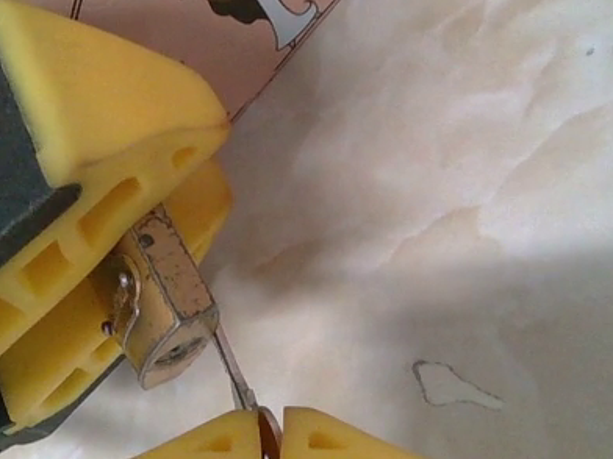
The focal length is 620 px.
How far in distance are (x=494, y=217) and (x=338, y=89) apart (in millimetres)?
52

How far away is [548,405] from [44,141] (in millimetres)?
80

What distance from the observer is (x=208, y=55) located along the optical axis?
14.9cm

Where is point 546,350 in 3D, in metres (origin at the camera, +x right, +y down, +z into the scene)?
(0.036, 0.018, 0.095)

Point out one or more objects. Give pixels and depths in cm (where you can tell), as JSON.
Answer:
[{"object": "padlock", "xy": [168, 298], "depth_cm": 9.2}, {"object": "key", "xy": [236, 378]}]

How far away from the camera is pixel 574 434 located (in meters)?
0.089

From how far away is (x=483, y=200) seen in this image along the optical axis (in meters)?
0.108

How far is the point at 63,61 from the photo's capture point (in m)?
0.086

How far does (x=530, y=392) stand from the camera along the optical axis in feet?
0.311

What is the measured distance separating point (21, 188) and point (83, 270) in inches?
0.87

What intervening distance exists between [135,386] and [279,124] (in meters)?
0.083

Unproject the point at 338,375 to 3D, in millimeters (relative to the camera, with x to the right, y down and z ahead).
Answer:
(6, 28, 121)

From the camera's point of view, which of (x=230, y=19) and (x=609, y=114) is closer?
(x=609, y=114)

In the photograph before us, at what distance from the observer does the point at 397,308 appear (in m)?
0.115

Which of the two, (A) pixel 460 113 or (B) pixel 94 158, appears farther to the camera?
(A) pixel 460 113

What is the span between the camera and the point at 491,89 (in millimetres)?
113

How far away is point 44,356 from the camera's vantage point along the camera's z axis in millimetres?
110

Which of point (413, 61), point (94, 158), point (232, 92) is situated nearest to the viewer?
point (94, 158)
